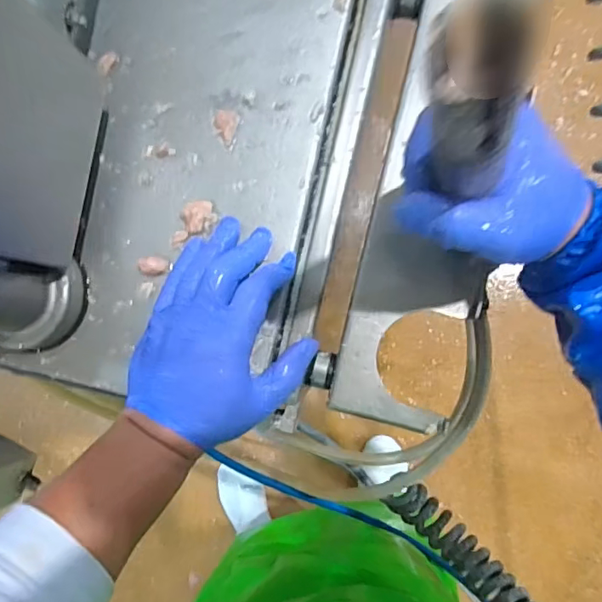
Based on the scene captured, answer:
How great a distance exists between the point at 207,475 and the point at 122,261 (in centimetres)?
100.1

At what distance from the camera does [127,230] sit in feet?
1.317

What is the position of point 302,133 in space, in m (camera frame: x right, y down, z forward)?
(0.000, -0.122, 0.390)

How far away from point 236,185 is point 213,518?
3.593 feet

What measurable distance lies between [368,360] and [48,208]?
0.831 ft

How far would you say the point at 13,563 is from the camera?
0.872ft

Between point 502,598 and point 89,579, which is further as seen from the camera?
point 502,598

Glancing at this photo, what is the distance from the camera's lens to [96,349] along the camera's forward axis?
1.306 feet

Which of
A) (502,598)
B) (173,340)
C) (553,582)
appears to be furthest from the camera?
(553,582)

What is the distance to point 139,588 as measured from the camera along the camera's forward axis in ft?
4.164

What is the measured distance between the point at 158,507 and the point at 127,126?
28.3cm

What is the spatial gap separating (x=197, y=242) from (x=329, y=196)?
0.348 ft

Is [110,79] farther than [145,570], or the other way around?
[145,570]

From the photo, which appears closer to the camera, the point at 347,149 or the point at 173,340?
the point at 173,340

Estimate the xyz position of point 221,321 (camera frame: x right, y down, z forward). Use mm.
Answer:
(-53, 14, 338)

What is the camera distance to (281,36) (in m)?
0.397

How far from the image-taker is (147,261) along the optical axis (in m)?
0.389

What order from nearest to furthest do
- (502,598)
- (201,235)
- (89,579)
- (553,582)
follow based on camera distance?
(89,579), (201,235), (502,598), (553,582)

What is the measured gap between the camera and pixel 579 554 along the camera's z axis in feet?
3.822

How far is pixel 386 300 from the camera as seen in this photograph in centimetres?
39.3

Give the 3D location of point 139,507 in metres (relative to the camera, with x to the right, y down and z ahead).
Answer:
(-0.102, 0.130, 0.313)

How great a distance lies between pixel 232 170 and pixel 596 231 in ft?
0.801

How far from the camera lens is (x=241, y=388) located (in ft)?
1.123
